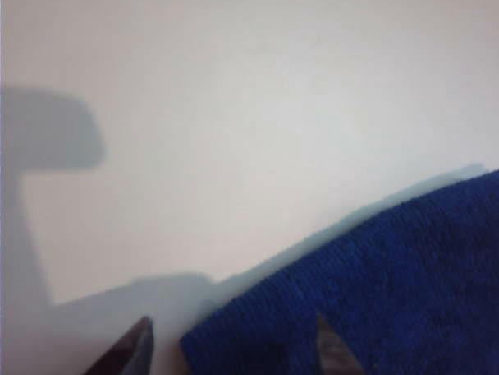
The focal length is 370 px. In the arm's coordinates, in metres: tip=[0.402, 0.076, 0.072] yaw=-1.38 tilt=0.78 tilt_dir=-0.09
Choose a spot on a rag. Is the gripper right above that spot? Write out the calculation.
Rag: at (394, 288)
Going straight down, the gripper lands at: (218, 318)
Offset right in the image ≈ 0.064 m
Offset up in the image ≈ 0.010 m
Image right, in the arm's axes = (cos(yaw), sin(yaw)) = (cos(-1.38), sin(-1.38)) = (0.190, -0.982)
Image up, in the arm's axes = (-sin(yaw), cos(yaw)) = (0.982, 0.190)
Move = offset right * image right + offset up * image up = 0.064 * (0.190, -0.982) + 0.010 * (0.982, 0.190) = (0.022, -0.061) m
New position = tip + move = (0.402, 0.076) + (0.022, -0.061) = (0.424, 0.015) m
Distance to move = sqrt(0.022^2 + (-0.061)^2) = 0.065 m
Lined up (within 0.02 m)? 0.065 >= 0.02, so no
